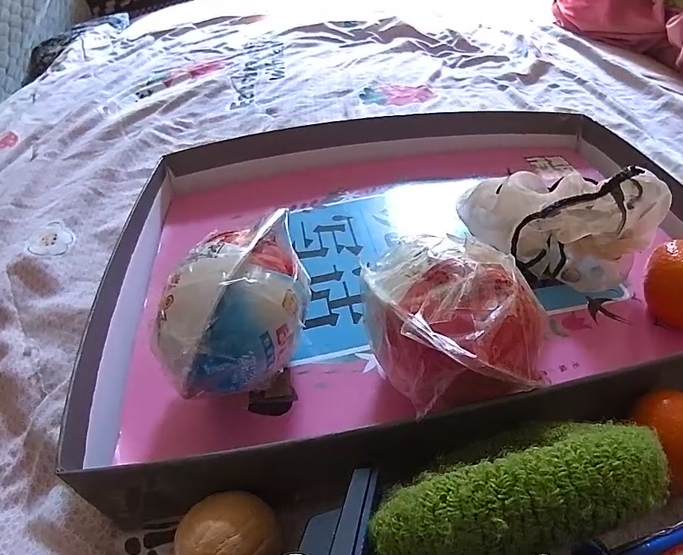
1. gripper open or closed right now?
can't tell from this view
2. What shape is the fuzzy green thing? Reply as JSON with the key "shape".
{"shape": "cylindrical"}
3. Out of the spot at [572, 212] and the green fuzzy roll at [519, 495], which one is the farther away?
The spot at [572, 212]
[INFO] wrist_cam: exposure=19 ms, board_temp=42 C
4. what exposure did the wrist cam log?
19 ms
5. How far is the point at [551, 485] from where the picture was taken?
~0.065 m
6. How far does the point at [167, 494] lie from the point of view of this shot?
~0.122 m
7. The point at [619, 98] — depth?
~0.437 m
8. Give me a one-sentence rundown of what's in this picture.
A shallow box with a pink and blue inside sits on a patterned bedsheet, holding two round plastic-wrapped items and a crumpled white and black item, with a fuzzy green roll, a brown round object and orange fruit around it.
